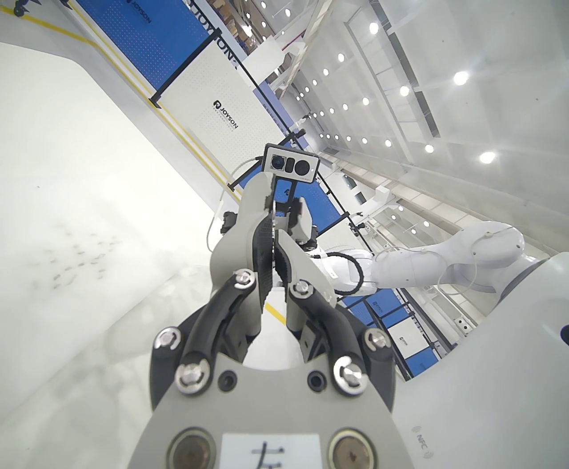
the point at [339, 177] depth (from camera): 8.16 m
camera depth of the point at [402, 210]: 7.68 m
the point at [278, 339] or the point at [468, 24] in front: the point at [278, 339]
nearer of the point at [105, 75] and the point at [320, 307]: the point at [320, 307]
line length the point at [402, 210] to the point at [339, 177]: 2.61 m
the point at [54, 237] range from camera: 0.22 m
